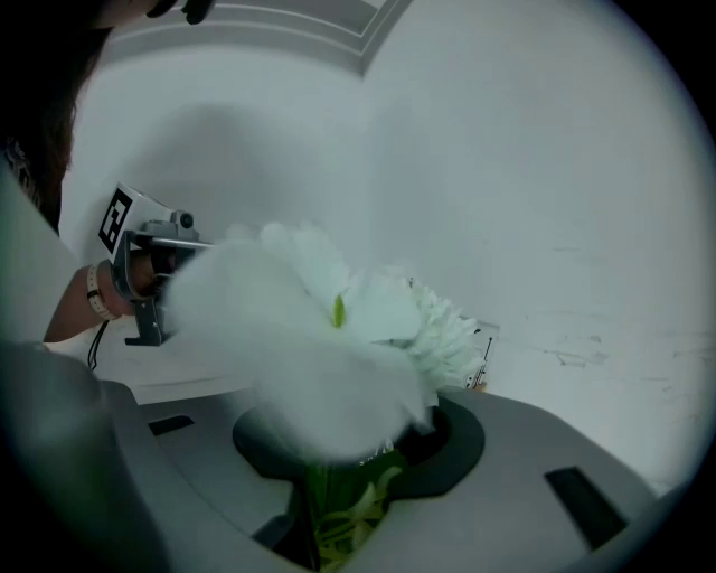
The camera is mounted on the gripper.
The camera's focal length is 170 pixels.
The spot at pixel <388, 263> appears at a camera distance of 13.3in.
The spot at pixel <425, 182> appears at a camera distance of 9.6in.
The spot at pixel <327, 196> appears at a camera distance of 13.1in.
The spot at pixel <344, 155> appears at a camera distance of 13.3in.
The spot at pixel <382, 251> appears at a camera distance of 13.8in.
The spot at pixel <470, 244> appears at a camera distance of 7.8in.
